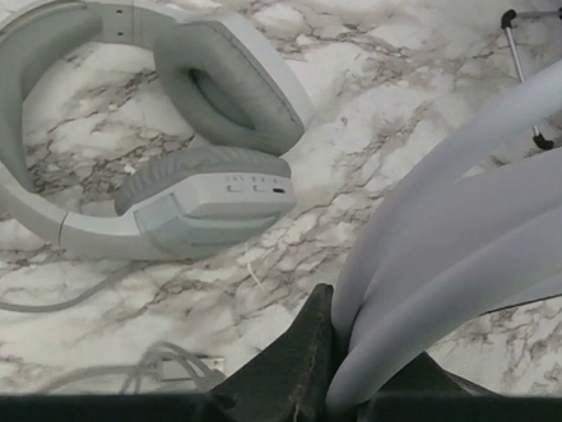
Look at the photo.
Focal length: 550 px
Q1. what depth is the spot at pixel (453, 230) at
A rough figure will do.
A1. 10 centimeters

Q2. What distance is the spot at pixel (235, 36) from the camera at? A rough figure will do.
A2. 37 centimeters

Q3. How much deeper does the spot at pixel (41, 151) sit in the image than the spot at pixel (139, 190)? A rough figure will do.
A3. 6 centimeters

